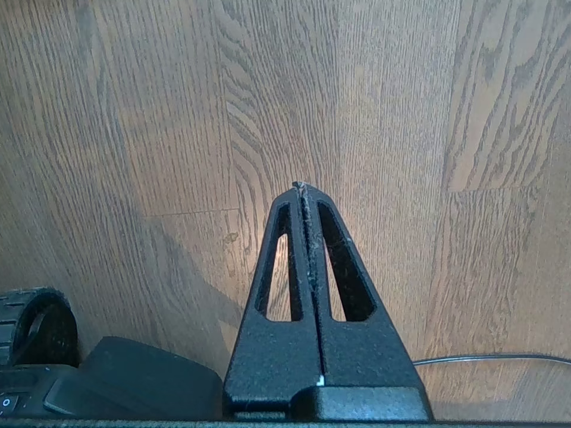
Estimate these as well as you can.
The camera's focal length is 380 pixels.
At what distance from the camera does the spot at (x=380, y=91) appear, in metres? 0.423 metres
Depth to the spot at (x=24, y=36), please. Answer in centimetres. 38.8 centimetres
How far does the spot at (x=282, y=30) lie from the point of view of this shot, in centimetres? 39.6 centimetres
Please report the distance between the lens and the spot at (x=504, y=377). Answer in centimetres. 59.6 centimetres
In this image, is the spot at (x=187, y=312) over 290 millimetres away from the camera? Yes
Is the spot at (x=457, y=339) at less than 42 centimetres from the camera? No
